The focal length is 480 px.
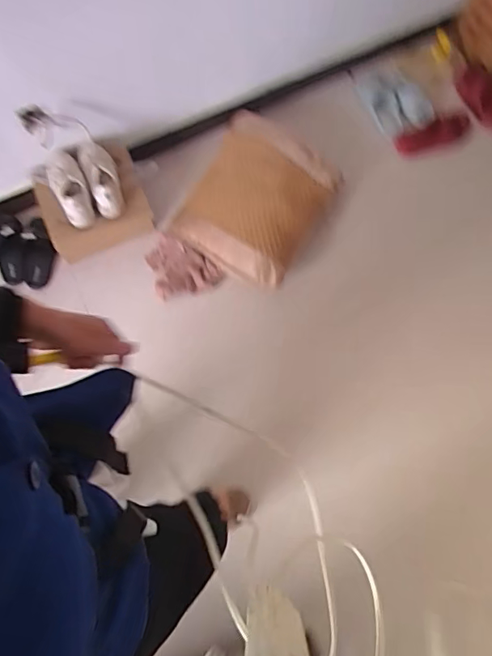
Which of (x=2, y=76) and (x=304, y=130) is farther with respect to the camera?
(x=304, y=130)

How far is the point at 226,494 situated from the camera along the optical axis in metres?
1.38

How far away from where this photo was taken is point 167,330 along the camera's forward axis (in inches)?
62.97

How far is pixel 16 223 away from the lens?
5.557 ft

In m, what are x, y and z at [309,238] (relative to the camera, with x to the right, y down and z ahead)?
(0.206, -0.290, 1.570)

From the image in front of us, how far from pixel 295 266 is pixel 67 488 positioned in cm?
119.6

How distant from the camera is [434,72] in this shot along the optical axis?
5.976 ft

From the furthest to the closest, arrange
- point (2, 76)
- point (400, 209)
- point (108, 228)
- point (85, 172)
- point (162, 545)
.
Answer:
point (400, 209), point (108, 228), point (85, 172), point (2, 76), point (162, 545)

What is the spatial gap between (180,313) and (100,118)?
661 mm

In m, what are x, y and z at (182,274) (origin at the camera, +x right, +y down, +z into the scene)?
(-0.216, -0.183, 1.640)

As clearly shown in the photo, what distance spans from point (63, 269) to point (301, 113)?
1.01 m

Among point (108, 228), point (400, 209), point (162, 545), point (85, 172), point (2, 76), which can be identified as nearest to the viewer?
point (162, 545)

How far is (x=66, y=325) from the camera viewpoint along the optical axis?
59.3 cm

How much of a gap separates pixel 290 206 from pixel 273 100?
1.944 feet

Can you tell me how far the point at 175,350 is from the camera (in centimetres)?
157.1

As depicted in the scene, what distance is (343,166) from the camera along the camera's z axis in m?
1.78

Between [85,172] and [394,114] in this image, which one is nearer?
[85,172]

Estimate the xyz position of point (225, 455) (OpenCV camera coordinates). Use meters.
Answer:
(-0.061, 0.377, 1.430)

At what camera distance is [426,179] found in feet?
5.84

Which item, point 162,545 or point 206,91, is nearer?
point 162,545

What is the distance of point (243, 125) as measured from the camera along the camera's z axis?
1762mm

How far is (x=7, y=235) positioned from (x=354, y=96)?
1.39 metres

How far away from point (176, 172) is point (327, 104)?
2.189ft
